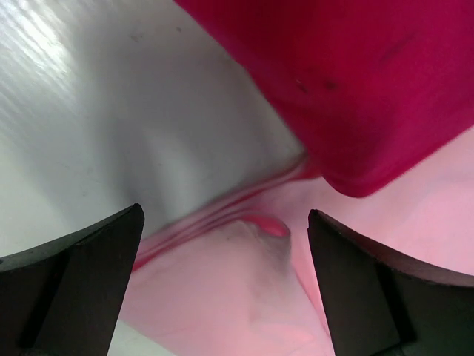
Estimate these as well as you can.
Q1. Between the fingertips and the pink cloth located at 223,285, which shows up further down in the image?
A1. the pink cloth located at 223,285

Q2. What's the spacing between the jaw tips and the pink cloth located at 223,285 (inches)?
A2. 3.3 inches

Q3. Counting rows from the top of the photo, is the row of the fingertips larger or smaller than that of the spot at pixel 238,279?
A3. smaller

